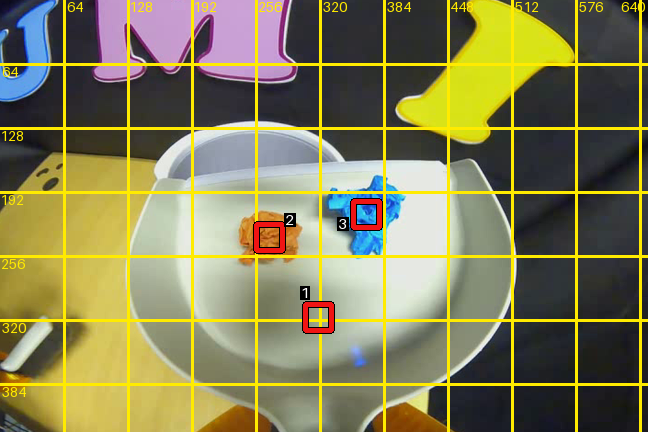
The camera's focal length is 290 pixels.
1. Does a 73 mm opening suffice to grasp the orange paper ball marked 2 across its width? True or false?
True.
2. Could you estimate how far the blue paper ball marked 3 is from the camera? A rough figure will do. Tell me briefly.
169 mm or so.
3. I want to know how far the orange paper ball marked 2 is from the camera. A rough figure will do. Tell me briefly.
About 175 mm.
